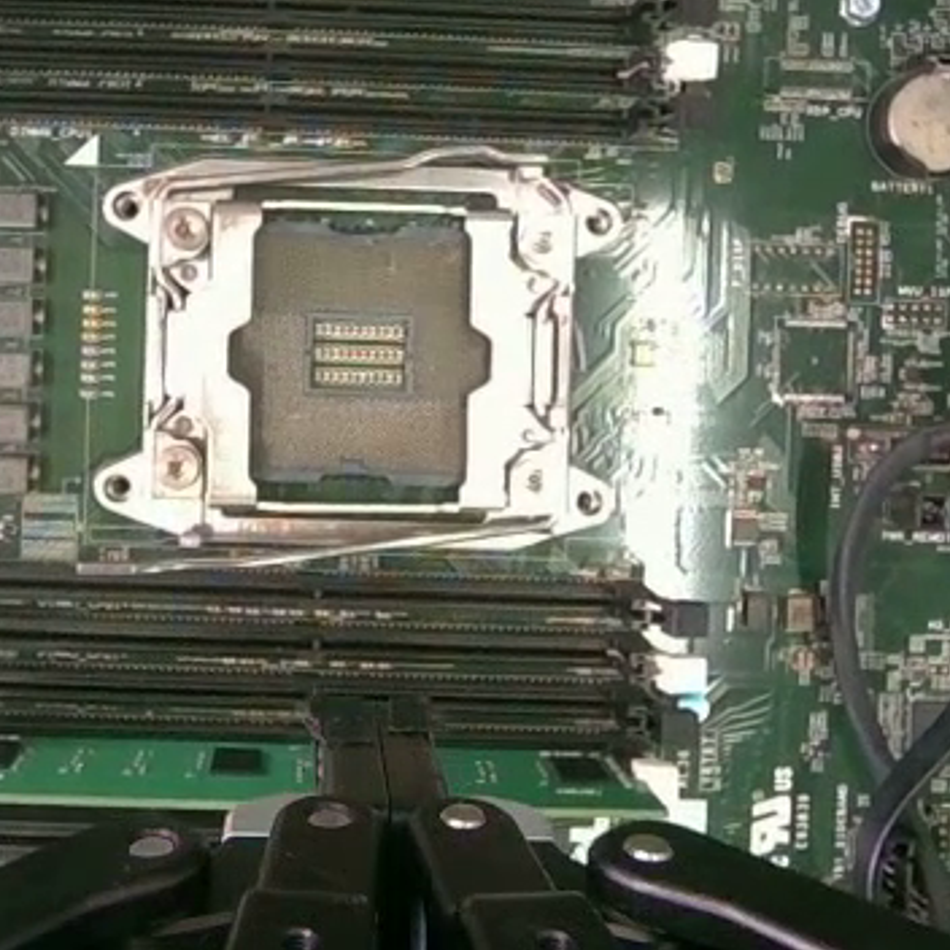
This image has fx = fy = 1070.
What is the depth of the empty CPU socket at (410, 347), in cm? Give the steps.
True size ≈ 8.4 cm
Edge pixels: (148, 340), (571, 352)
Apparent size = √((571 - 148)² + (352 - 340)²) = 423 px
Depth = focal length · true size / apparent size = 1070 · 8.4 / 423 = 21.2 cm
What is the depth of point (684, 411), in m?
0.22
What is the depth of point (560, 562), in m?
0.21
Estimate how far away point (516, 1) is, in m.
0.21
